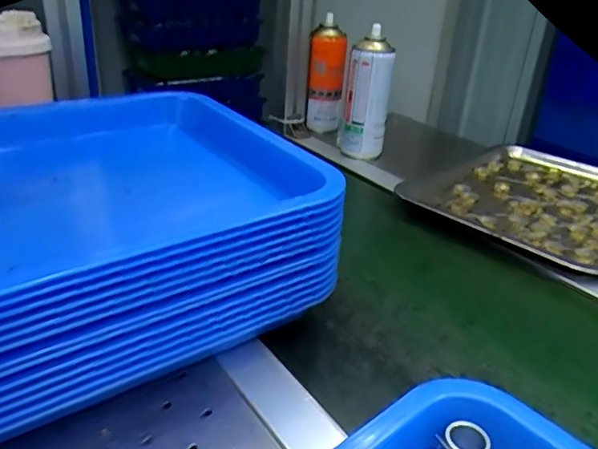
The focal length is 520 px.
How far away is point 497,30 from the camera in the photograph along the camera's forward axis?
1857 mm

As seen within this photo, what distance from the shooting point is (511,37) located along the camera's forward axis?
1815 mm

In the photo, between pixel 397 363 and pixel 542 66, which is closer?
pixel 397 363

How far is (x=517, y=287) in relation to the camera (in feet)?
1.622

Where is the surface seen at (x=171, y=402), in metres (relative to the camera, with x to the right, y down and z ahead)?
(-0.084, 0.117, 0.345)

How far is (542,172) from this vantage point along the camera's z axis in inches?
29.56

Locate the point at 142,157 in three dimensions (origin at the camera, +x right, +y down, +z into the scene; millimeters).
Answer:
(-172, -73, 574)

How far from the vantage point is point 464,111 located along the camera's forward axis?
198.1 cm

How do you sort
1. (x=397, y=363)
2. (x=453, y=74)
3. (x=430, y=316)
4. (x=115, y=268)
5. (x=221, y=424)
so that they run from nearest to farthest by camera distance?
(x=115, y=268), (x=221, y=424), (x=397, y=363), (x=430, y=316), (x=453, y=74)

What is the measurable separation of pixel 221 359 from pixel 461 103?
71.93 inches

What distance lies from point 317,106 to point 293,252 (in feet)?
1.704

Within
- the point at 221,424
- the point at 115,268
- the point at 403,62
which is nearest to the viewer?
the point at 115,268

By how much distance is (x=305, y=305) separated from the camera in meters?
0.388

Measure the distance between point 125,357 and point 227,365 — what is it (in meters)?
0.085

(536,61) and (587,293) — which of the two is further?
(536,61)

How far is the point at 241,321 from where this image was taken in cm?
35.7

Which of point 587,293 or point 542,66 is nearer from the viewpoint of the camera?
point 587,293

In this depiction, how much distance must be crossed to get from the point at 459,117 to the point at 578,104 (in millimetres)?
413

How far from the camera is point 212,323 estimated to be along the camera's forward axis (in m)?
0.342

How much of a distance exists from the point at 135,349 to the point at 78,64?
39.3 centimetres

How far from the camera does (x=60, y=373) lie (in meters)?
0.291

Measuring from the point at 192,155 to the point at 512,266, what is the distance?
14.93 inches

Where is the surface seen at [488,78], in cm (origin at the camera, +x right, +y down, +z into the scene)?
(69.0, -52.9, 190.4)
